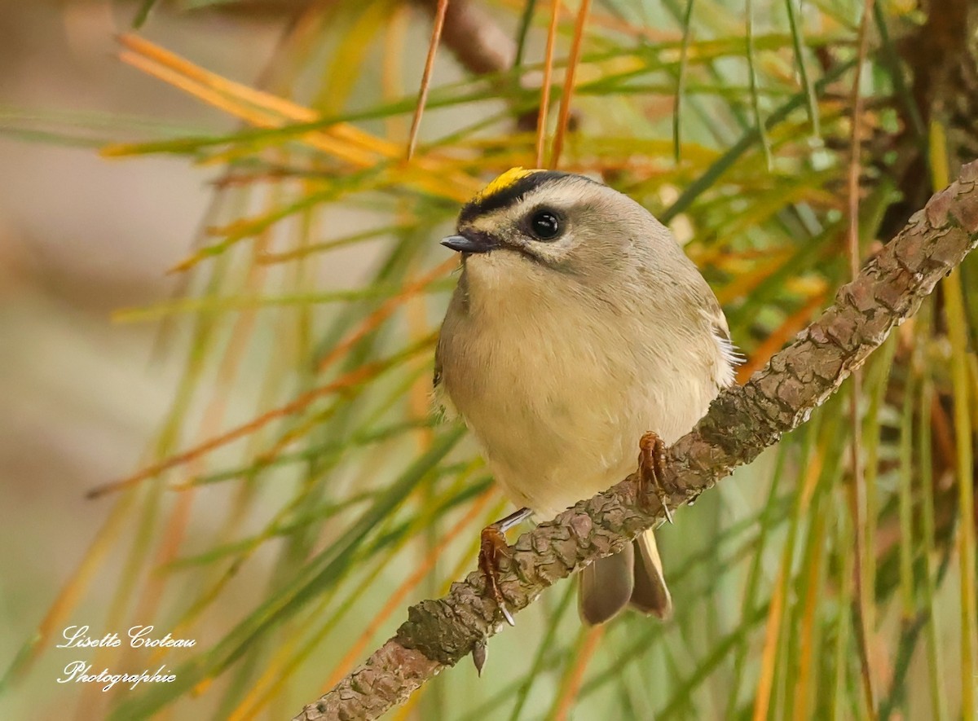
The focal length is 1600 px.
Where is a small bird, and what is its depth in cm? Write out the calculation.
Pixel: (575, 356)
Edge pixels: (548, 172), (610, 617)
Apparent size = √((610 − 548)² + (617 − 172)²) = 449 px
Actual size ≈ 7.8 cm
Distance from the camera = focal length × actual size ÷ apparent size = 1600 × 7.8 ÷ 449 = 27.8 cm
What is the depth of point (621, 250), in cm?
28.7
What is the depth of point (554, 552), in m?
0.223
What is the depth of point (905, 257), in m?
0.192
